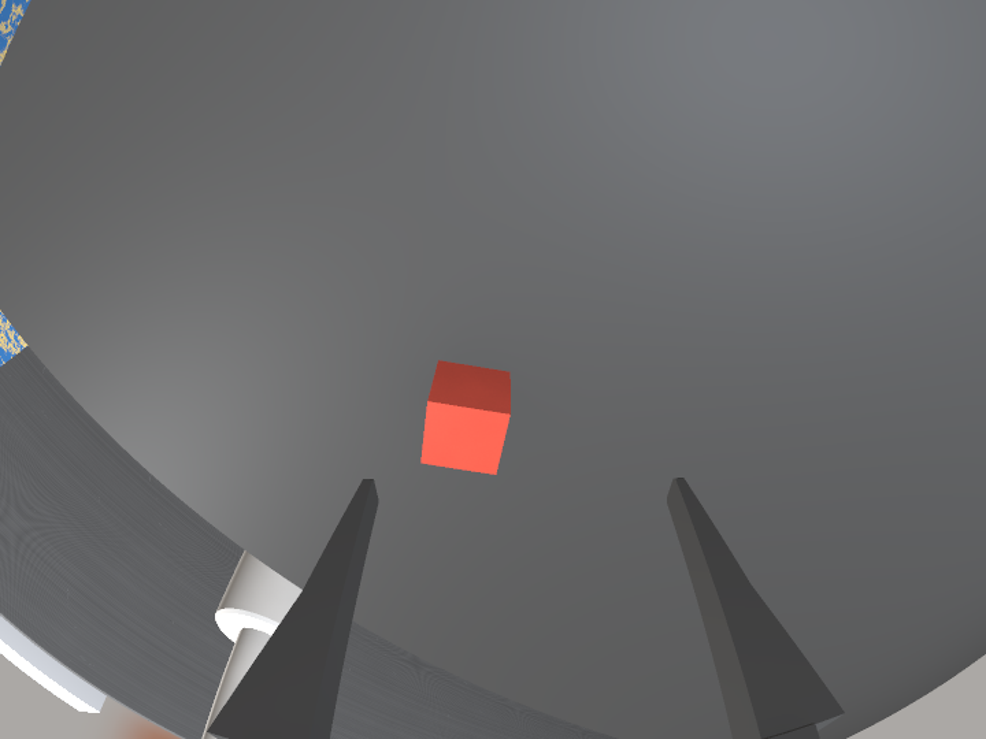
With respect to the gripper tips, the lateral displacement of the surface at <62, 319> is 10.5 in to the left.
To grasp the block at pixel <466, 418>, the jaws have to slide left.
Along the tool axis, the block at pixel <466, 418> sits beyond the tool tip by 1.6 in.
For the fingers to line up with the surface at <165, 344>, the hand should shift 7.2 in to the left.
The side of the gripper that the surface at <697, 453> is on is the right.
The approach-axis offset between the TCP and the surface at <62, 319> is 3.1 in.
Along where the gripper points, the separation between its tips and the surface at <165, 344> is 3.0 in.
